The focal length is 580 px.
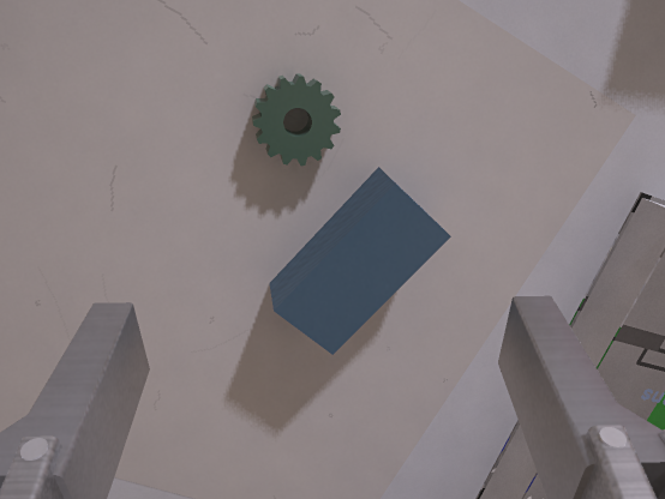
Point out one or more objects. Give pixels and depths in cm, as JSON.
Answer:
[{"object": "book", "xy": [636, 354], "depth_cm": 24.8}, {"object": "block", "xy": [355, 262], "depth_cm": 21.4}, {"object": "gear", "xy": [304, 137], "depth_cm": 20.9}]

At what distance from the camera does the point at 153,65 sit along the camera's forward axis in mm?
202

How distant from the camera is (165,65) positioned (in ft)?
0.664

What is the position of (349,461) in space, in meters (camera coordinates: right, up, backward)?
(0.008, -0.104, -0.280)

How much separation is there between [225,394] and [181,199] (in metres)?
0.090

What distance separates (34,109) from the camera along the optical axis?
0.201 meters

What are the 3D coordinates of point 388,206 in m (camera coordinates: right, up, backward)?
(0.020, 0.015, -0.208)

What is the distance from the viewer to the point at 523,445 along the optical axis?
0.281m

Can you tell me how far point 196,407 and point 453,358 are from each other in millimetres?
119

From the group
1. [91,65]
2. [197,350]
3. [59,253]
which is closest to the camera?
[91,65]

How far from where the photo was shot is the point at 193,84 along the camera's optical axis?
0.206m

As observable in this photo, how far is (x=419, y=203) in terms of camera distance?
23.7 cm

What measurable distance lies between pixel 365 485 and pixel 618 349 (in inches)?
5.37

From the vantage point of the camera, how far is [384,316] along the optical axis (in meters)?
0.253

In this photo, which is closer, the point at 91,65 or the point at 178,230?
the point at 91,65

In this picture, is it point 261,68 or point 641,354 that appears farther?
point 641,354

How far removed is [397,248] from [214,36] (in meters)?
0.099

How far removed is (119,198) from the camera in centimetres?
21.6
